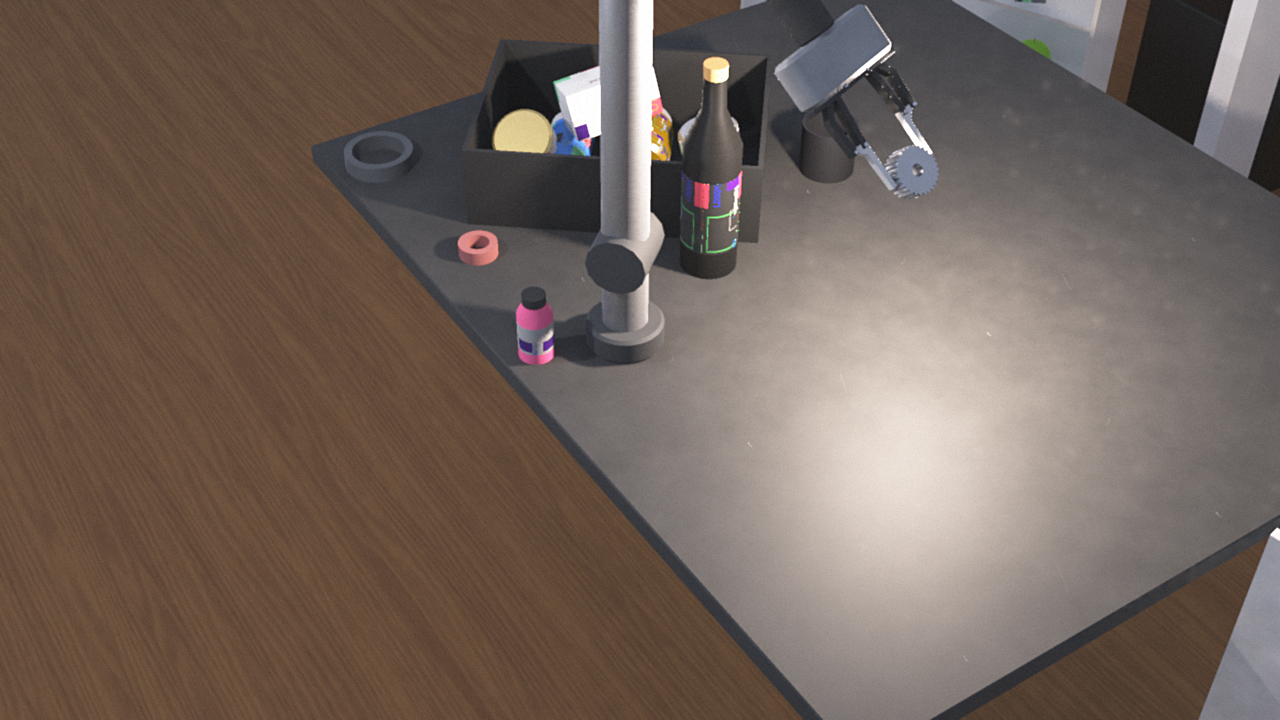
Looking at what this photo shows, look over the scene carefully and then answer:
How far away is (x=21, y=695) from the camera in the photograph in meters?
2.716

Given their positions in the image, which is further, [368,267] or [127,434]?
[368,267]

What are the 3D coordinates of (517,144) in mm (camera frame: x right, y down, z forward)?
(-167, -293, 2136)

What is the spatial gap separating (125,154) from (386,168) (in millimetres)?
2032

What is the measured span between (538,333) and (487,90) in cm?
46.4

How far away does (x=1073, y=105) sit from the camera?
240.2 cm

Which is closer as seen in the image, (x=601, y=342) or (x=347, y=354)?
(x=601, y=342)

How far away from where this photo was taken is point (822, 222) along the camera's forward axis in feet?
7.110

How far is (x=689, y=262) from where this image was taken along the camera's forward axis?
206.3cm

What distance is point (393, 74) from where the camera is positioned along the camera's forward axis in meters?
4.306

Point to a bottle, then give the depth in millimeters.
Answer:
[535, 327], 1898 millimeters

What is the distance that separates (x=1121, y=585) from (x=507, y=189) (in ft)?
3.109

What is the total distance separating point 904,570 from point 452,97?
9.224 ft

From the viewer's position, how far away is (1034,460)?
1812mm

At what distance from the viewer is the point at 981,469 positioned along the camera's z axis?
1.801 m

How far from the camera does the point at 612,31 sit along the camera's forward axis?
1.664 metres

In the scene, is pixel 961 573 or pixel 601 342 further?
pixel 601 342

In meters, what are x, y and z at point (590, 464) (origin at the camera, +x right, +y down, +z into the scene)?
(-0.057, 0.121, 1.814)
